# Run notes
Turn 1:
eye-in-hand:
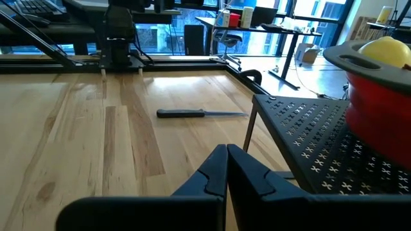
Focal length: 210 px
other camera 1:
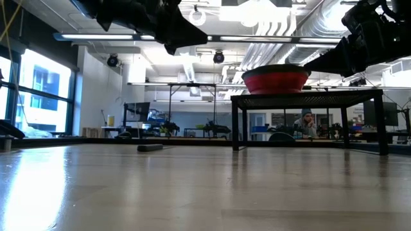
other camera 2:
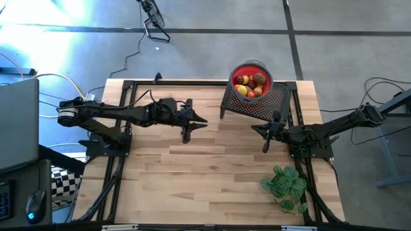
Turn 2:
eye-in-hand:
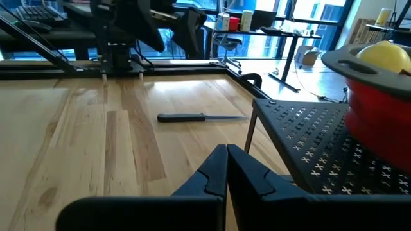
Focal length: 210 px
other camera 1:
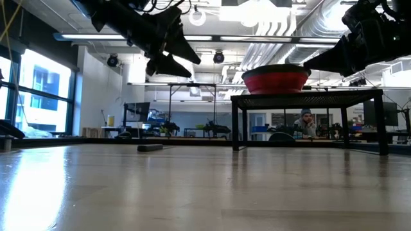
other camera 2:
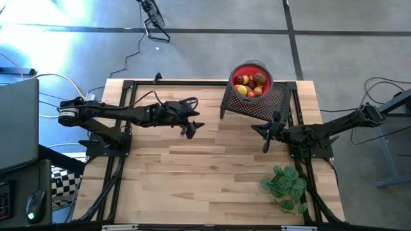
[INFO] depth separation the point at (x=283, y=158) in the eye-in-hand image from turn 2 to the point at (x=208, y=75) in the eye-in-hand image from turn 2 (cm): 56.9
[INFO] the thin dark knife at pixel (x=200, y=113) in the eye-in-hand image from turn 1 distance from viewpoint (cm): 47.4
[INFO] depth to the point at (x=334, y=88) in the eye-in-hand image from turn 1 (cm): 348.0
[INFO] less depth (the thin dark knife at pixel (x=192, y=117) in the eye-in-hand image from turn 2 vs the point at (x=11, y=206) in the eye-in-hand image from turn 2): point at (x=11, y=206) in the eye-in-hand image from turn 2
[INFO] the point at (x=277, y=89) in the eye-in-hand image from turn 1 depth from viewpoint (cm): 317.5
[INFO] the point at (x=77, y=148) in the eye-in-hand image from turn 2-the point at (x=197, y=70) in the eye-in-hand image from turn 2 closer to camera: point at (x=77, y=148) in the eye-in-hand image from turn 2
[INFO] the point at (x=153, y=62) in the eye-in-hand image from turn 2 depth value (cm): 76.8
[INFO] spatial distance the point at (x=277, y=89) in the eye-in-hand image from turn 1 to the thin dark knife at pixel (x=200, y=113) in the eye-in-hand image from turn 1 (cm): 292.9
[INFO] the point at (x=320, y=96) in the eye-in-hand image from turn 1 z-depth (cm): 320.2
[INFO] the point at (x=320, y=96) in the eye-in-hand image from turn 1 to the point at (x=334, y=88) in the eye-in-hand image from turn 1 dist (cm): 49.7
